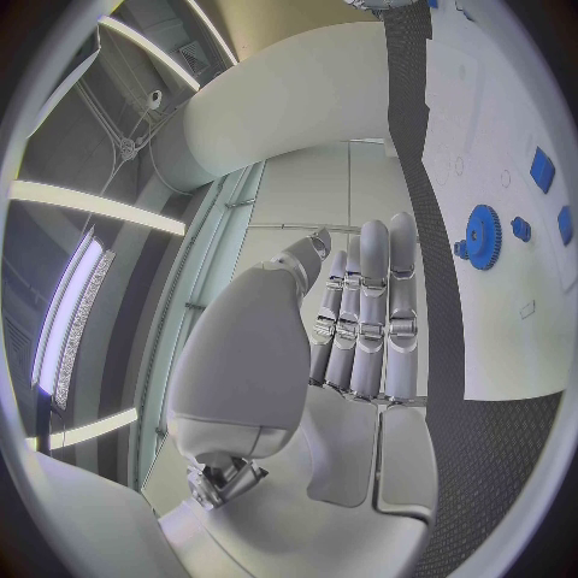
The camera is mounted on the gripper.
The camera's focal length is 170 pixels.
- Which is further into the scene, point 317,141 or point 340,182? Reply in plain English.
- Between point 317,141 and point 340,182, the more distant from the lens is point 340,182.
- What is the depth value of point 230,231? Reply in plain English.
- The distance from the camera to point 230,231 is 1.78 metres.
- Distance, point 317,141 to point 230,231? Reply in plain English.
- Straight-line distance, point 317,141 to point 230,231: 1.21 metres.
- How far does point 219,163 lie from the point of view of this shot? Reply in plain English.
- Point 219,163 sits 1.41 metres from the camera.
